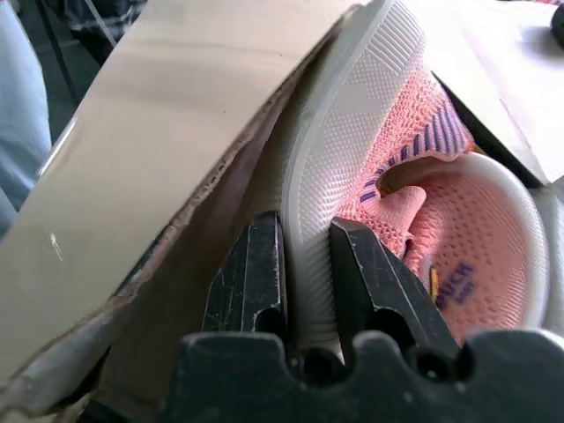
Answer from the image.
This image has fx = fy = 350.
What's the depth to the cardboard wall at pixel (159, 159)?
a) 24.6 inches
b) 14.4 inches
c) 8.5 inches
c)
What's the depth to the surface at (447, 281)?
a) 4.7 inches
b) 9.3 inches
a)
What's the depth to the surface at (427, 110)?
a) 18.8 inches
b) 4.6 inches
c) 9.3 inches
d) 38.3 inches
b)
